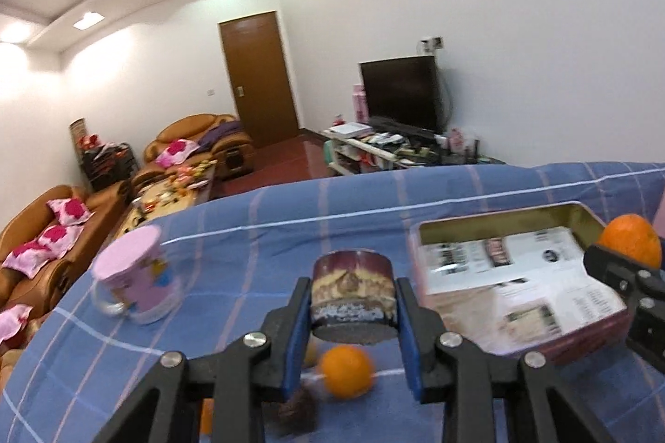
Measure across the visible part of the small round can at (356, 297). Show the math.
Actual size: about 3.0 cm
Opposite edges: (311, 297), (395, 297)
Apparent size = 395 - 311 = 84 px
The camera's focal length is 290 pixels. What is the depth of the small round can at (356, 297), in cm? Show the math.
Depth = focal length * actual size / apparent size = 290 * 3.0 / 84 = 10.4 cm
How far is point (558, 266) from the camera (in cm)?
23.8
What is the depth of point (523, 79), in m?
1.017
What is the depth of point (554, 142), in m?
1.004
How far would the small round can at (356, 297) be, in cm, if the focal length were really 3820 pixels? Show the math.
Depth = focal length * actual size / apparent size = 3820 * 3.0 / 84 = 136.4 cm
